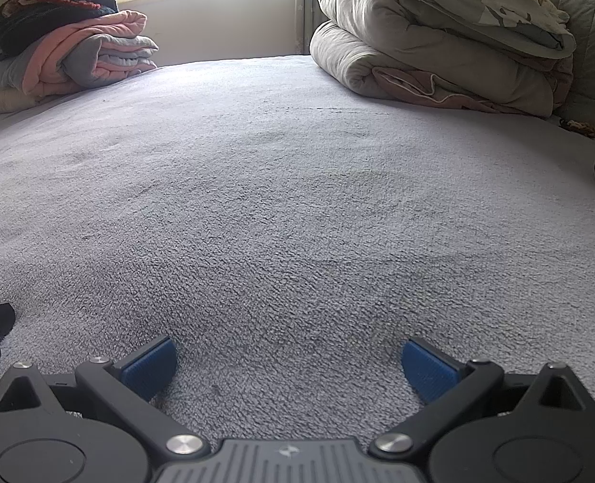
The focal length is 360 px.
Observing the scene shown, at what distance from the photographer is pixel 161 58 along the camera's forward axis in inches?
81.64

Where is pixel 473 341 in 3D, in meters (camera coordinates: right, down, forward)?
(0.080, 0.044, 0.142)

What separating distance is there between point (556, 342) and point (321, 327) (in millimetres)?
119

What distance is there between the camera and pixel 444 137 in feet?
1.284

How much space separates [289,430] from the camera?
4.43 inches

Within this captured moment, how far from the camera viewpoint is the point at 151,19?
1.932 m

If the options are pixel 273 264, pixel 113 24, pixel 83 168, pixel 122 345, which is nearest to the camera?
pixel 122 345

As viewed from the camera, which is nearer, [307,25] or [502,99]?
[502,99]

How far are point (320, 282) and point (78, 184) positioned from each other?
26.6cm

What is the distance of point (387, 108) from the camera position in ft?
1.639

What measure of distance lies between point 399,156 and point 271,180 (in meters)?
0.131

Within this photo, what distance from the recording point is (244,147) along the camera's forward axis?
348mm

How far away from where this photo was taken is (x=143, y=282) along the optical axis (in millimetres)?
177

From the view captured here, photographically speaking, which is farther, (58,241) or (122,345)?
(58,241)

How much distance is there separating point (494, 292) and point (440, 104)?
49.4 cm

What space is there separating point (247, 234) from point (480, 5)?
21.76 inches

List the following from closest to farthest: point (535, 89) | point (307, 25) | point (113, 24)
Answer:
1. point (535, 89)
2. point (113, 24)
3. point (307, 25)

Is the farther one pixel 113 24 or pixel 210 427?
pixel 113 24

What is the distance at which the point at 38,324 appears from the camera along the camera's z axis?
0.485 ft

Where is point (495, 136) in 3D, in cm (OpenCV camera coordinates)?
(26.8, -14.5, 41.3)

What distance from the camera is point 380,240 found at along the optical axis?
8.29 inches

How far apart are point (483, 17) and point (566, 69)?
291mm

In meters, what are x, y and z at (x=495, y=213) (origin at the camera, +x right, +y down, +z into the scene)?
(0.149, -0.022, 0.238)
